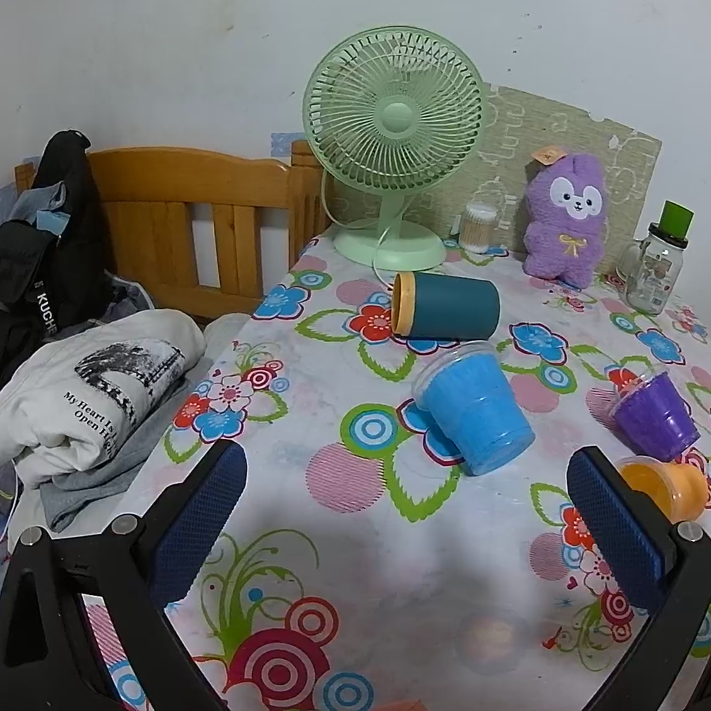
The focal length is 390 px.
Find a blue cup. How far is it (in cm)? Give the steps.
Location: (465, 391)
Edge pixels: (442, 432), (509, 384)
Size in pixels = sqrt((509 - 442)**2 + (432 - 384)**2) = 82 px
Actual size ~ 6.0 cm
Depth = focal length * actual size / size in pixels = 390 * 6.0 / 82 = 28.5 cm
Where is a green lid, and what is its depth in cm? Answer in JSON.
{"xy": [675, 220], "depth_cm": 47.3}
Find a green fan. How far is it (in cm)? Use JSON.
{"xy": [395, 101], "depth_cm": 37.3}
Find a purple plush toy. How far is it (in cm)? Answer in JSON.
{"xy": [563, 240], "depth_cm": 55.0}
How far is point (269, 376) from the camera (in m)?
0.33
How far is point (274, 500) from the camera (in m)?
0.23
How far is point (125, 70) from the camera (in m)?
0.51
